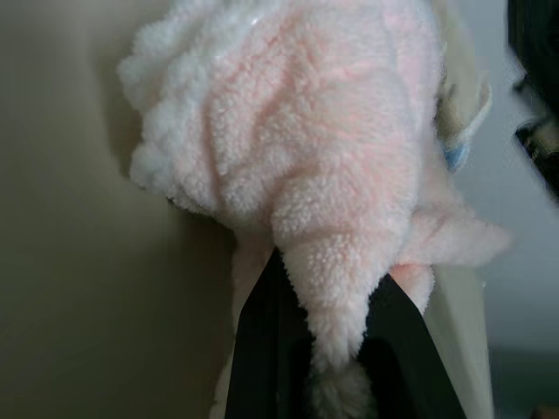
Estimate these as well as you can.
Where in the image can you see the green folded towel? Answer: This image doesn't seem to have a green folded towel in it.
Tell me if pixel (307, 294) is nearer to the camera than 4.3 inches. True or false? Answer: True.
